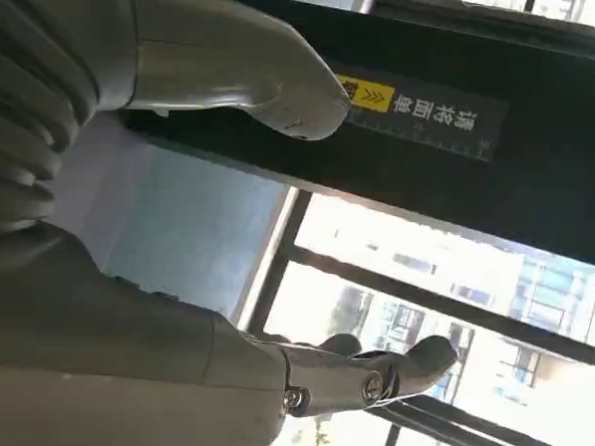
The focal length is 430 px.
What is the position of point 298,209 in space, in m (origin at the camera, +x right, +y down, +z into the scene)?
(0.014, -0.082, 2.670)

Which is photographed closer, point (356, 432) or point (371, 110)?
point (371, 110)

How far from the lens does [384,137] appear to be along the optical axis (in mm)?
314

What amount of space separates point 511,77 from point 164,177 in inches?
13.50

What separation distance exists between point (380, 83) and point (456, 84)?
57mm

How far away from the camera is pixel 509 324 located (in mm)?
2220

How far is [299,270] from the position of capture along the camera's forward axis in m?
2.620

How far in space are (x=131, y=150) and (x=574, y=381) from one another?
246.5 centimetres

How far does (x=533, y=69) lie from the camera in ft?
0.953

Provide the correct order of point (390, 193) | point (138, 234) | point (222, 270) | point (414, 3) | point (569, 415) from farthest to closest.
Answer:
point (414, 3), point (569, 415), point (222, 270), point (138, 234), point (390, 193)

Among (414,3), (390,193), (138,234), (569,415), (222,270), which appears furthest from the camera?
(414,3)

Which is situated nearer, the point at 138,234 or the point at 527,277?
the point at 138,234

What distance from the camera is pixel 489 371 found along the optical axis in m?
2.207

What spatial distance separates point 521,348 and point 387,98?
2321 mm

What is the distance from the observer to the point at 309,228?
2.696 metres

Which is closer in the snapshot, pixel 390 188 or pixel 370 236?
pixel 390 188

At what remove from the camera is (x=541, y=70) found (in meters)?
0.289

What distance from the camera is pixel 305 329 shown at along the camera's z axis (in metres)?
2.512

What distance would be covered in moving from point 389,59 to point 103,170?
252 millimetres

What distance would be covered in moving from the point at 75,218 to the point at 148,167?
0.300 ft

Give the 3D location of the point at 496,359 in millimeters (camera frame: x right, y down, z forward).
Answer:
(1075, 742, 2212)

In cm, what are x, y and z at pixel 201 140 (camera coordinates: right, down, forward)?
(-7.6, -6.7, 36.2)

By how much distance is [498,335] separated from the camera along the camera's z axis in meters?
2.226
